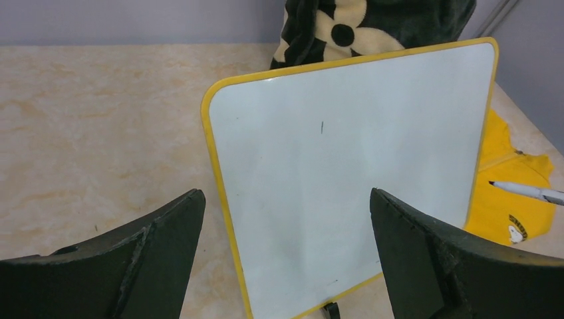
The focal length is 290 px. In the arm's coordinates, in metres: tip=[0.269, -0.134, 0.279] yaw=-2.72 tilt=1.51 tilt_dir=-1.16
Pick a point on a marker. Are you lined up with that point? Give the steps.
Marker: at (551, 196)
Going straight down, the gripper lands at: (259, 279)
Gap right in the image ≈ 0.198 m
Gap up in the image ≈ 0.029 m
Image right, in the arm's axes = (cos(yaw), sin(yaw)) = (cos(-2.72), sin(-2.72)) = (-0.912, -0.409)
Image up, in the arm's axes = (-sin(yaw), cos(yaw)) = (0.409, -0.912)
Move = gap right × image right + gap up × image up = 0.198 × (-0.912, -0.409) + 0.029 × (0.409, -0.912) = (-0.169, -0.107) m
Goal = tip + move = (0.269, -0.134) + (-0.169, -0.107) = (0.100, -0.241) m
Length of the move = √((-0.169)² + (-0.107)²) = 0.200 m
Lined up (within 0.02 m)? 0.200 ≥ 0.02, so no
